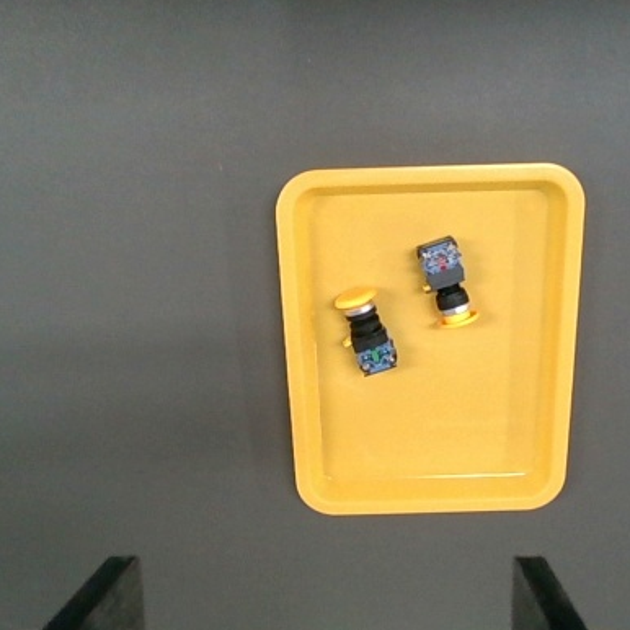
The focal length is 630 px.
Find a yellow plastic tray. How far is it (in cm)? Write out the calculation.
Position in the image: (462, 428)
Edges: (429, 167), (438, 511)
Size in pixels = sqrt((438 - 429)^2 + (511 - 167)^2) = 344 px
True size: about 33.1 cm
Distance from the camera = focal length * true size / size in pixels = 630 * 33.1 / 344 = 60.6 cm
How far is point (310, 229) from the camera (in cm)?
57.2
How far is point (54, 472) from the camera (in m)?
0.657
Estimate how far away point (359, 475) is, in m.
0.650
